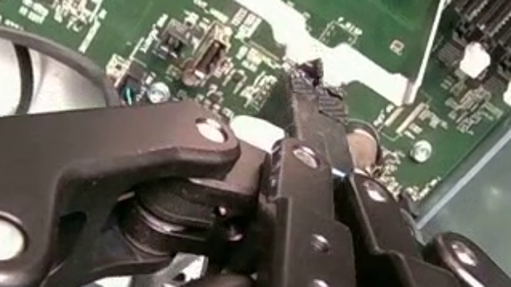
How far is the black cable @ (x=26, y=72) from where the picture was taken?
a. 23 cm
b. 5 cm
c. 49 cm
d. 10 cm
a

